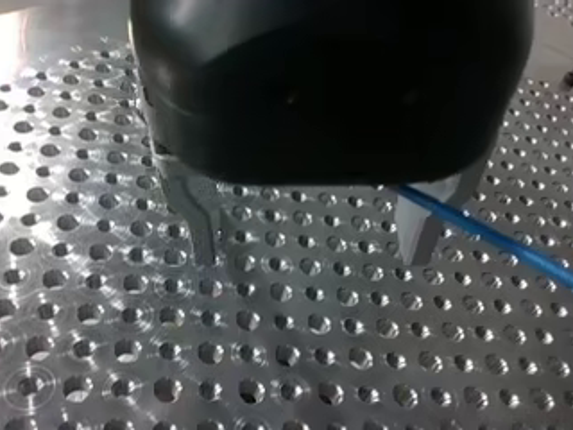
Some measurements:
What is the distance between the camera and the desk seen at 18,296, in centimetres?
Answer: approximately 19.0 centimetres
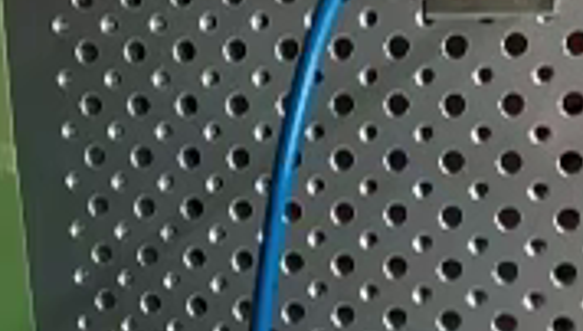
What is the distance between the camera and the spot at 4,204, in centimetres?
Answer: approximately 40.5 centimetres
